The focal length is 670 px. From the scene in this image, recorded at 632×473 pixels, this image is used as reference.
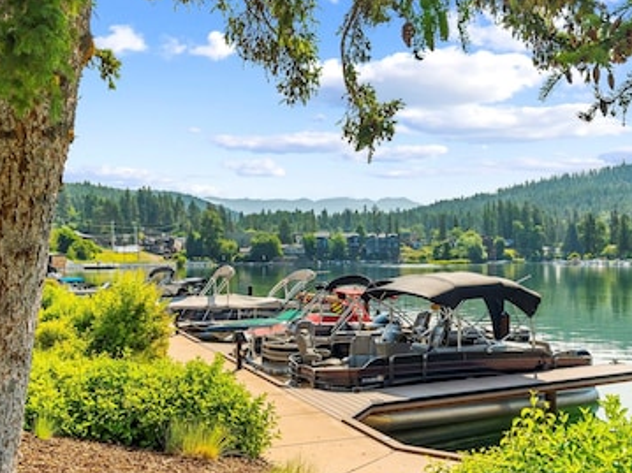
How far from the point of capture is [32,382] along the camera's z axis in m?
7.55

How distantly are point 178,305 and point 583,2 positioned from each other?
21228 mm

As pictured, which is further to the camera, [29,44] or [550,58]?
[550,58]

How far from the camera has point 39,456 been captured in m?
5.66

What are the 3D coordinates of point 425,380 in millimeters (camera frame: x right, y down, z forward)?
(2302, 3034, 13989)

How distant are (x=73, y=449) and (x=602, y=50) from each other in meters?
5.36

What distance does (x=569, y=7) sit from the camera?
15.4ft

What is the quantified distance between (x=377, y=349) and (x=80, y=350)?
5.94m

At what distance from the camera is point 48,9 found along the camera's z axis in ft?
9.17

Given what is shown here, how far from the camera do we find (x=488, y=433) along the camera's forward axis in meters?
12.9

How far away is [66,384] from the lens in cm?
754

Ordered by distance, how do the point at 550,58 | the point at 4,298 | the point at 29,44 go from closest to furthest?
the point at 29,44, the point at 4,298, the point at 550,58

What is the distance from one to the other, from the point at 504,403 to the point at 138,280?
772 cm

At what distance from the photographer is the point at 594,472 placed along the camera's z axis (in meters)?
3.15

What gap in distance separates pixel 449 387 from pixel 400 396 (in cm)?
144

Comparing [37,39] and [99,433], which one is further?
[99,433]

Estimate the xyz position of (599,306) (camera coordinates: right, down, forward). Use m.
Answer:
(19.63, 4.89, 45.51)

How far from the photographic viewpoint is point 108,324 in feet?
40.8

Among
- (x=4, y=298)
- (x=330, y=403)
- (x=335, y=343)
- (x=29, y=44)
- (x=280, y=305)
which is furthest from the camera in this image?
(x=280, y=305)

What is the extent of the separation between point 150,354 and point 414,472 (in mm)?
6198

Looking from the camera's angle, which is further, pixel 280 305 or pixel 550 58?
pixel 280 305

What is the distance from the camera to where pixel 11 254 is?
3.59 metres

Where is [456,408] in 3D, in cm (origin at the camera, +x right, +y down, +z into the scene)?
(280, 342, 1315)
